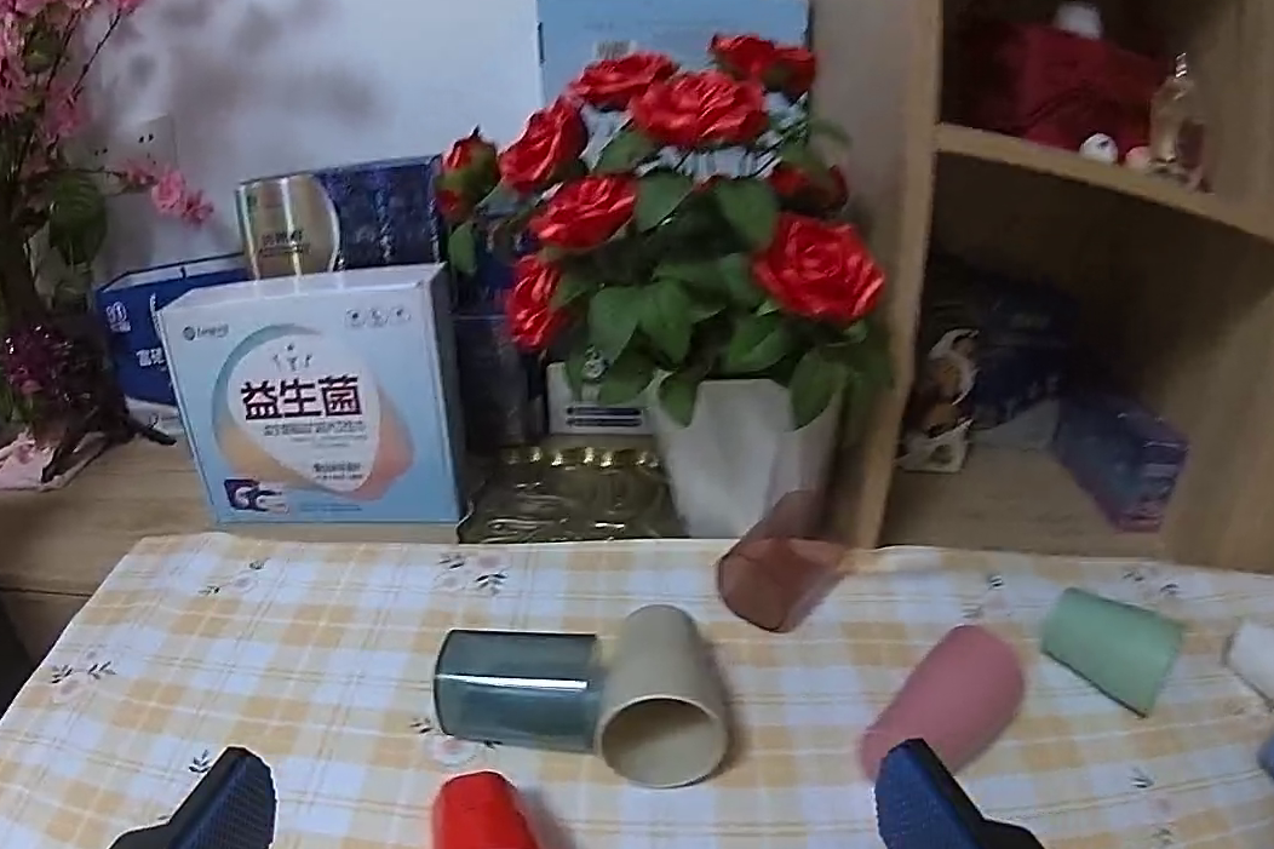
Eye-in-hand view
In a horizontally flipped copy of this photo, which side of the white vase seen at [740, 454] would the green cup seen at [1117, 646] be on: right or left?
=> Left.
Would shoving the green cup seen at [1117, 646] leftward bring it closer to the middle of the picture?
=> Yes.
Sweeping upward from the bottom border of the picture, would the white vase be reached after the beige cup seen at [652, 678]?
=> Yes.
